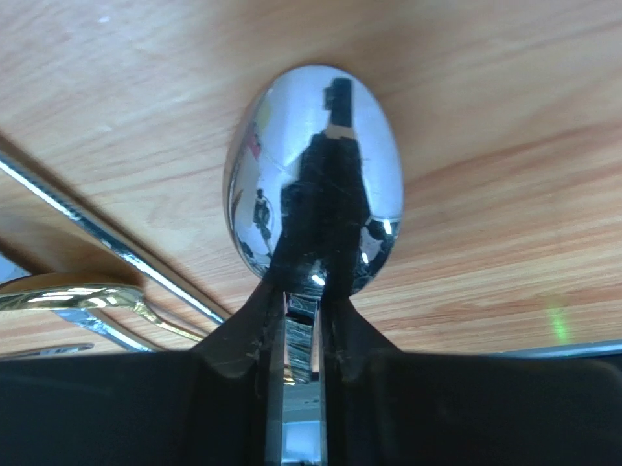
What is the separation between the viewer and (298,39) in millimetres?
73

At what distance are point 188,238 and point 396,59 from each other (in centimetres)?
8.3

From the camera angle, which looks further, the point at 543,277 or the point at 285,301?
the point at 543,277

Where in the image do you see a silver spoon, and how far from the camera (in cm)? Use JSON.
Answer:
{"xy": [316, 175], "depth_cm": 9.2}

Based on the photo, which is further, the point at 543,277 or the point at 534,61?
the point at 543,277

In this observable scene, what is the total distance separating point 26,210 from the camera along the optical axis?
11.8 cm

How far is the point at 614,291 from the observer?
0.530ft

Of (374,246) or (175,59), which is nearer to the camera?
(175,59)

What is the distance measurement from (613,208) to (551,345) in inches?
5.14

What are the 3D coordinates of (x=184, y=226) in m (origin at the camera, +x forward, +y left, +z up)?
(0.124, 0.038, 0.002)

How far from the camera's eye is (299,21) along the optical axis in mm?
70

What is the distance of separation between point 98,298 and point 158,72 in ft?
0.337

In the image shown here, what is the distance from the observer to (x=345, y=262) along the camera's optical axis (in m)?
0.109

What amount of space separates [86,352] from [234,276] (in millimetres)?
140

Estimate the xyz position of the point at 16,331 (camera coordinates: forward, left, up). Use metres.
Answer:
(0.206, 0.148, -0.050)

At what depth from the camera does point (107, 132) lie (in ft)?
0.301

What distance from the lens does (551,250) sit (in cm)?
13.5

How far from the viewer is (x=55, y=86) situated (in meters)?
0.081
